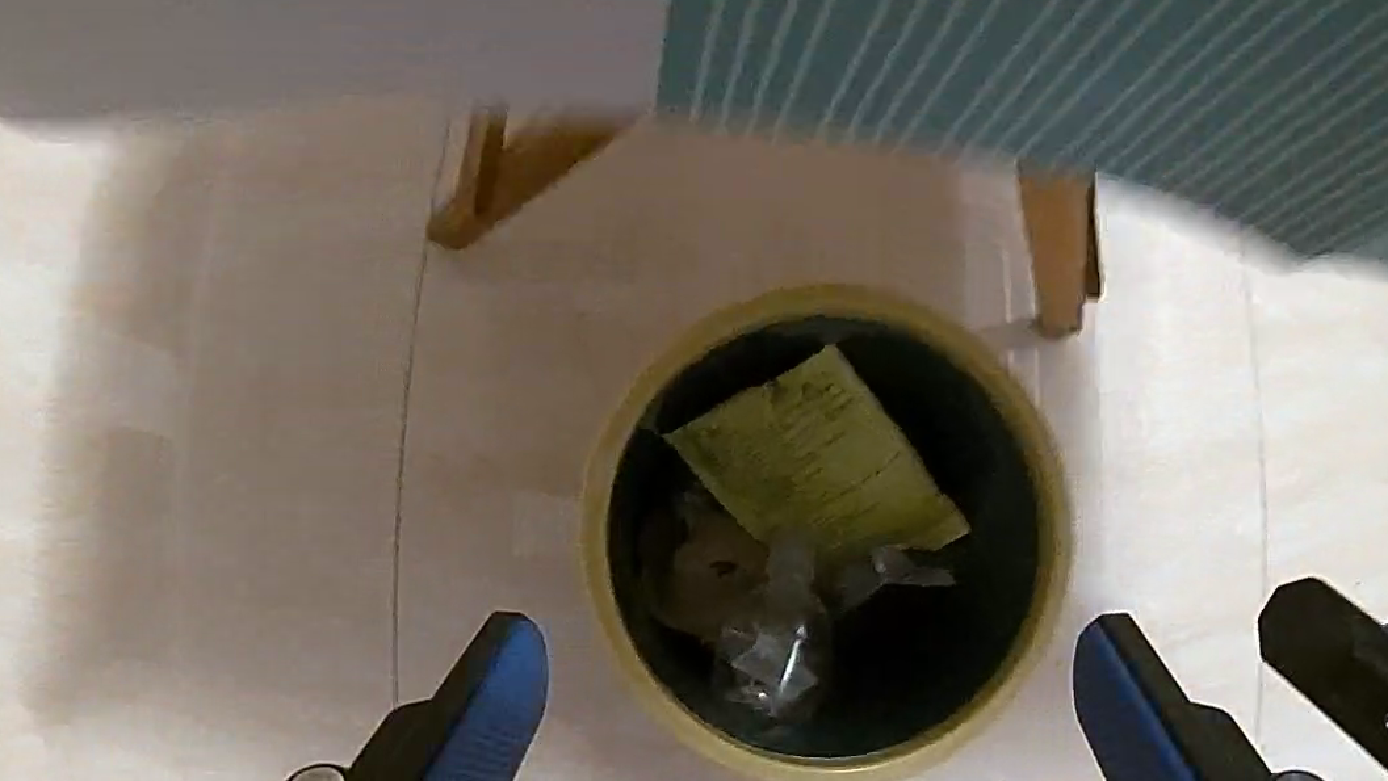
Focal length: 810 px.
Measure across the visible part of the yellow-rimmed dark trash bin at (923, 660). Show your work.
Actual size: about 23.2 cm
Opposite edges: (637, 693), (1013, 380)
Apparent size = sqrt((1013 - 637)^2 + (693 - 380)^2) = 489 px
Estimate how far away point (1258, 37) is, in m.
0.070
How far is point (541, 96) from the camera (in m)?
0.096
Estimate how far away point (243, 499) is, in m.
0.513
